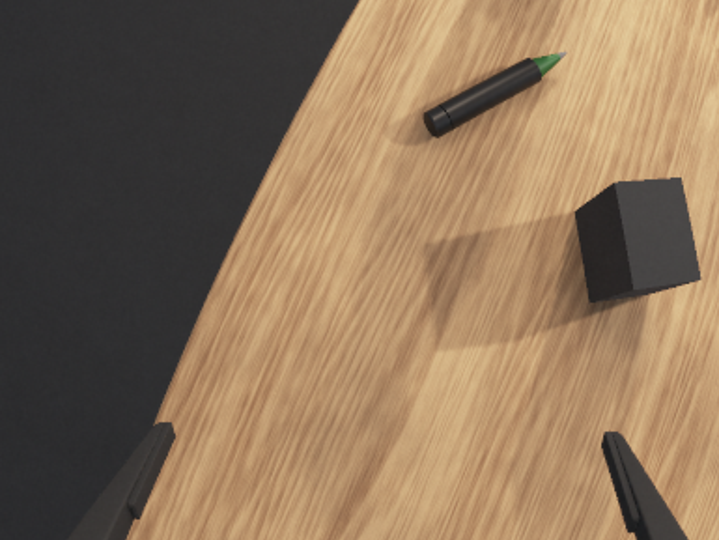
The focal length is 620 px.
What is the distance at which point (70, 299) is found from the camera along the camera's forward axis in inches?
48.87

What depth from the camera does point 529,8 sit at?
392mm

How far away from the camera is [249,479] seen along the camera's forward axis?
1.127 feet

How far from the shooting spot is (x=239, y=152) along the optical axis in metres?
1.293

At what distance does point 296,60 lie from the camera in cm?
132.7

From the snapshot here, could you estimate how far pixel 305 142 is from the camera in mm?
375

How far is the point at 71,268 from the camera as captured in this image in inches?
49.29

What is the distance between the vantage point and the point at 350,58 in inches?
15.13

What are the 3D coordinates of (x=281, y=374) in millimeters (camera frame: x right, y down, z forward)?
(-46, 61, 353)

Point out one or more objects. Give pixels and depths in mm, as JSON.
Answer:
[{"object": "marker", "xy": [488, 94], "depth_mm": 362}, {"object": "block", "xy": [637, 240], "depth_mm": 300}]
